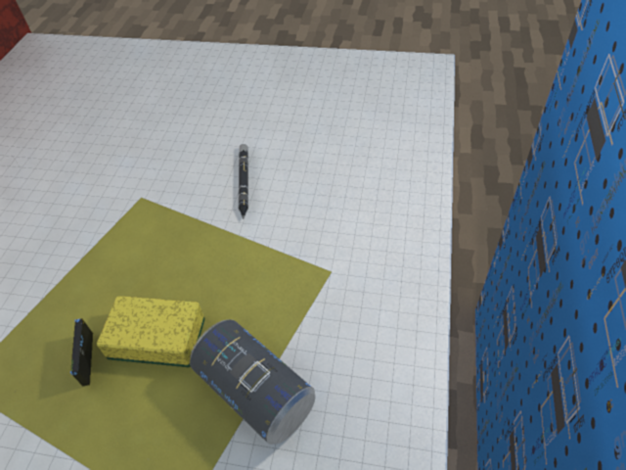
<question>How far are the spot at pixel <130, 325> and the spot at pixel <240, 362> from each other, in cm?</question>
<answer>about 14.9 cm</answer>
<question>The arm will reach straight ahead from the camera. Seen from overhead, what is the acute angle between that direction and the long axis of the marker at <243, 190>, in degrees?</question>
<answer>about 1 degree</answer>
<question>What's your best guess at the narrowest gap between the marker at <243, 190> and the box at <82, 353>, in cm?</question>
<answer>about 23.1 cm</answer>
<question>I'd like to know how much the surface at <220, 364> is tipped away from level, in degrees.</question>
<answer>about 30 degrees</answer>
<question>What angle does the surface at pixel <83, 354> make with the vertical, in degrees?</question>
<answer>about 2 degrees</answer>
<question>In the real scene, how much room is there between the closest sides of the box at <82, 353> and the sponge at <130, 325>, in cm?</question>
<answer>about 1.7 cm</answer>
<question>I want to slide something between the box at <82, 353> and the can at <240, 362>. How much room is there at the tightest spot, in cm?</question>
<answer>about 11.7 cm</answer>
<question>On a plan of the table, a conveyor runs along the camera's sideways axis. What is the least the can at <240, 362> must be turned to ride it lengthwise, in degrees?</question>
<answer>about 43 degrees</answer>
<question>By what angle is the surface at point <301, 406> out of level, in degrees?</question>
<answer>about 90 degrees</answer>
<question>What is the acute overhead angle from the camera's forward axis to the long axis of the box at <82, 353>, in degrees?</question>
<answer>about 9 degrees</answer>
